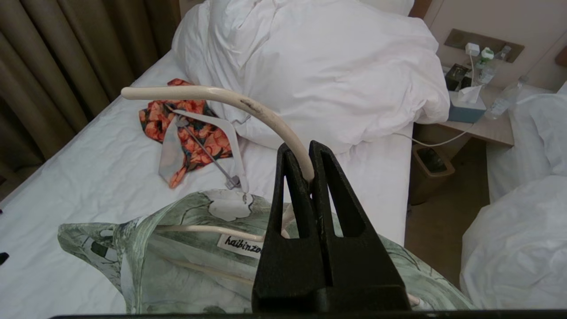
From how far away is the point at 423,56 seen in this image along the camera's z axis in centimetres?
103.9

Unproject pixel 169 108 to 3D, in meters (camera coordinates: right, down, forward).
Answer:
(-0.431, -0.195, 1.077)

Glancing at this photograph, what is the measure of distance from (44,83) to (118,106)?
0.663 meters

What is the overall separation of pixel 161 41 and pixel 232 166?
58.33 inches

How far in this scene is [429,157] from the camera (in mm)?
1532

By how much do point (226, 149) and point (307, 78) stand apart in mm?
379

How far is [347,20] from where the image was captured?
37.34 inches

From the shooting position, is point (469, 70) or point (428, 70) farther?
point (469, 70)

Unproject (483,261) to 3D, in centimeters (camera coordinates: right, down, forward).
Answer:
(70.4, 35.6, 99.1)

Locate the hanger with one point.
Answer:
(229,100)

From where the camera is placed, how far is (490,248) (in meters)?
0.981

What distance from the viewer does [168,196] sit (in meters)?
0.911

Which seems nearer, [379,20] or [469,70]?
[379,20]

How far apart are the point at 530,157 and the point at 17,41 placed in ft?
7.572

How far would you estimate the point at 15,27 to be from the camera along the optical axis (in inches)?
49.42

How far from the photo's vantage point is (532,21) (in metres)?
1.320

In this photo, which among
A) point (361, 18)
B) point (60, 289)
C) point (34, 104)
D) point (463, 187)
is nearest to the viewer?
point (60, 289)

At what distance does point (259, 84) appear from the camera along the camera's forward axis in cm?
95.8
